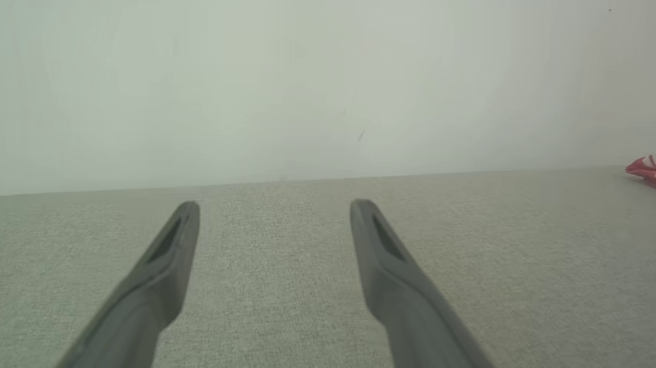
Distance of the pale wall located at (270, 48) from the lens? 48.7 cm.
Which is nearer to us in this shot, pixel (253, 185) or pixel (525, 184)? Pixel (253, 185).
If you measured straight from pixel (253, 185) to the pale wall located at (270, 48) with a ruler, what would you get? 21.2 cm.
